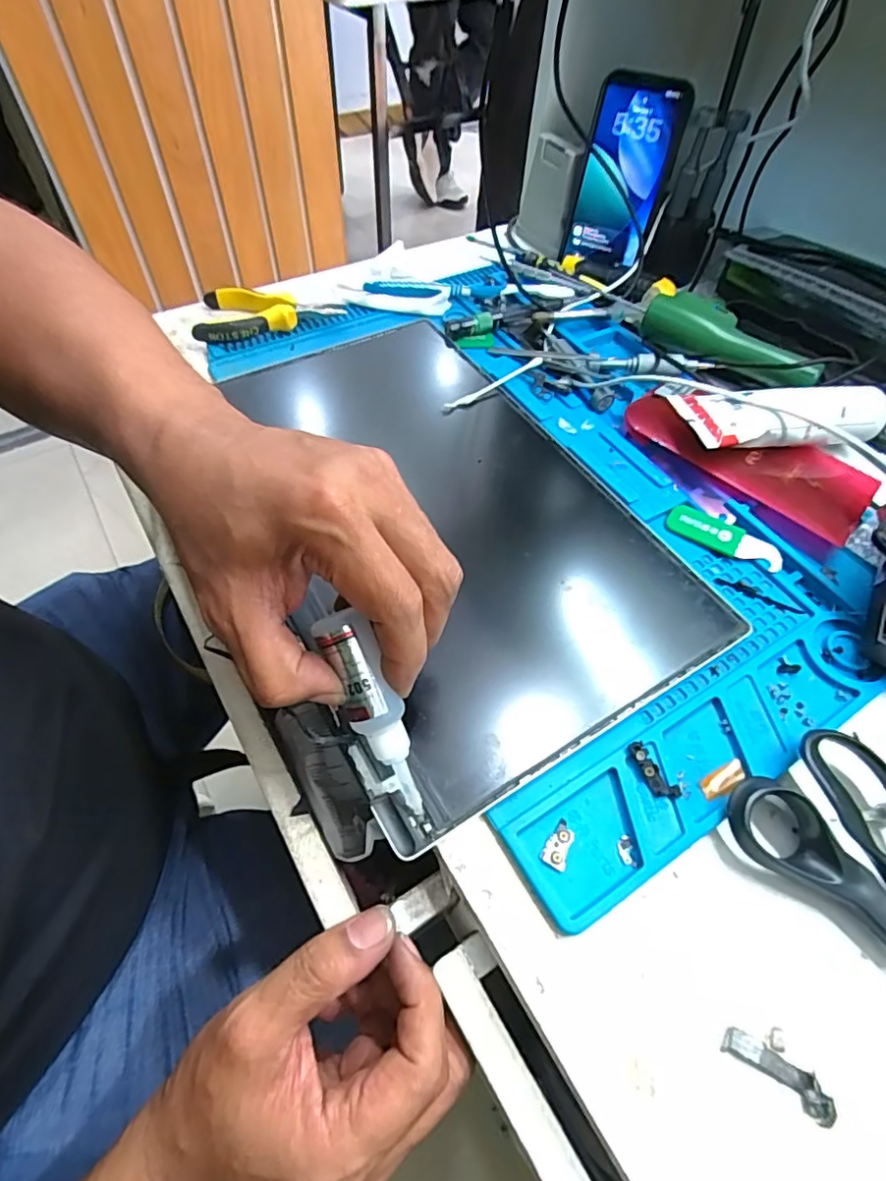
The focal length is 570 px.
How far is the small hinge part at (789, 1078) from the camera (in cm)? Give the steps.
Edges: (725, 1031), (837, 1117)
Actual size across the view ≈ 5.3 cm
Size in pixels = √((837 − 725)² + (1117 − 1031)²) = 141 px
Distance from the camera = focal length × actual size ÷ size in pixels = 570 × 5.3 ÷ 141 = 21.4 cm
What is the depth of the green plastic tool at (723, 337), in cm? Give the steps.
Edges: (642, 308), (822, 372)
Actual size across the view ≈ 14.4 cm
Size in pixels = √((822 − 642)² + (372 − 308)²) = 191 px
Distance from the camera = focal length × actual size ÷ size in pixels = 570 × 14.4 ÷ 191 = 43.0 cm
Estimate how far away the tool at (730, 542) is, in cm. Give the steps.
Edges: (666, 515), (782, 564)
Actual size across the view ≈ 7.9 cm
Size in pixels = √((782 − 666)² + (564 − 515)²) = 126 px
Distance from the camera = focal length × actual size ÷ size in pixels = 570 × 7.9 ÷ 126 = 35.7 cm
